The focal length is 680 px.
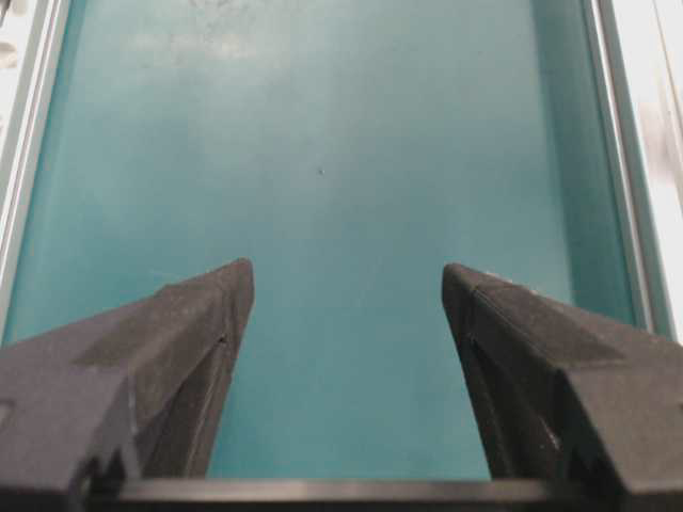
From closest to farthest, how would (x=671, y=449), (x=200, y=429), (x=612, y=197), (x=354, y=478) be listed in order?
1. (x=671, y=449)
2. (x=200, y=429)
3. (x=354, y=478)
4. (x=612, y=197)

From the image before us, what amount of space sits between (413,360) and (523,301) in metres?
0.13

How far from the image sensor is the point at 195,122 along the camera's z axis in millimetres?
296

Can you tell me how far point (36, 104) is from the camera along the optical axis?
283 millimetres

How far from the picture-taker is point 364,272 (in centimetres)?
26.8

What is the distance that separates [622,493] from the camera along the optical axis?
0.275 feet

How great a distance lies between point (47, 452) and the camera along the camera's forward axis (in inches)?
3.58

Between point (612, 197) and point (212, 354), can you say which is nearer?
point (212, 354)

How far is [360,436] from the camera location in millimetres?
244

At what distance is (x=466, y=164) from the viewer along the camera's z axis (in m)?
0.29

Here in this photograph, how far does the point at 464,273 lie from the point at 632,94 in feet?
0.57

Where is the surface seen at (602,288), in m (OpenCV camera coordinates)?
(0.106, 0.014, 0.264)

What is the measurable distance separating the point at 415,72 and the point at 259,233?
0.10 meters

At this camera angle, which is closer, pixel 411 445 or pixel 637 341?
pixel 637 341

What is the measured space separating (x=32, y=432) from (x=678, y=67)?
29.1 cm

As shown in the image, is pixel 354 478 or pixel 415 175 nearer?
pixel 354 478

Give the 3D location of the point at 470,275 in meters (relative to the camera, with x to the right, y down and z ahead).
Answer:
(0.030, 0.005, 0.146)

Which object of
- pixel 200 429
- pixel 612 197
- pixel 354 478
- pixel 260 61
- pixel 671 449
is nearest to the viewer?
pixel 671 449

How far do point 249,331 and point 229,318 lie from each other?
10.1 cm

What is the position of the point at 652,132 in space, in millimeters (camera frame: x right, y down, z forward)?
(129, -48, 270)

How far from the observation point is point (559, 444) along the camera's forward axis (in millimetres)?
92

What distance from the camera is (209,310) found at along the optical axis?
144mm

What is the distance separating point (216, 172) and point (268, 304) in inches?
2.49
